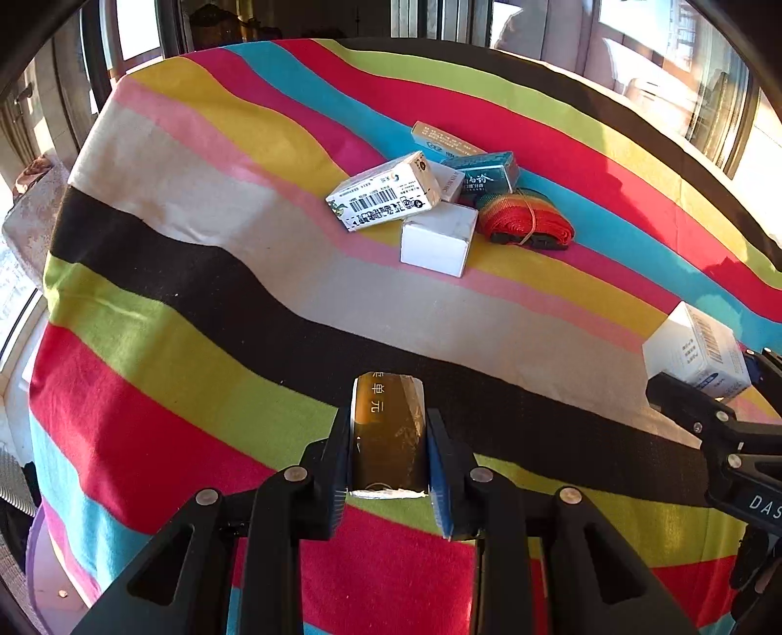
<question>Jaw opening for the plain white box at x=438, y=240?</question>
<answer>The plain white box at x=438, y=240 has a width of 4.2 cm.</answer>
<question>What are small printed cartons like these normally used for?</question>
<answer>They are normally used for packaging and protecting small products.</answer>
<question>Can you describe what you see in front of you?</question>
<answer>My gripper is holding a small brown and gold box with white characters on it. Beyond it, several small boxes and a rolled colorful strap sit in a pile on a striped cloth. Another gripper, at the right, is next to a white box.</answer>
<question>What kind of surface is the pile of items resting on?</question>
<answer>The items are resting on a cloth with bold multicolored stripes.</answer>
